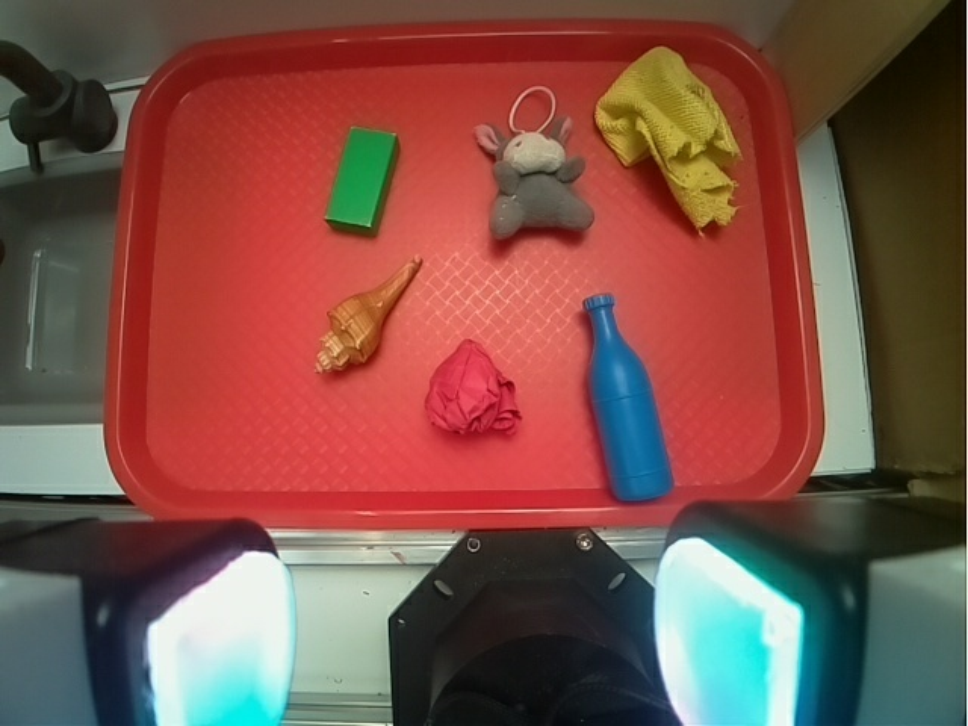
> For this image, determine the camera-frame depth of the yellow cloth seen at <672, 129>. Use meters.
0.271 meters.
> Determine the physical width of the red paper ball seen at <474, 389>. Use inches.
1.9 inches.
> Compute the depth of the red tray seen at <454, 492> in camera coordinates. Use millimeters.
291 millimeters.
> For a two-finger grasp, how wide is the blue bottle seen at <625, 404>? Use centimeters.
3.2 centimeters.
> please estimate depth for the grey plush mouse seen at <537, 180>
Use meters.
0.272 meters.
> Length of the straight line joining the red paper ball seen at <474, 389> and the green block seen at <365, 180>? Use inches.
5.7 inches.
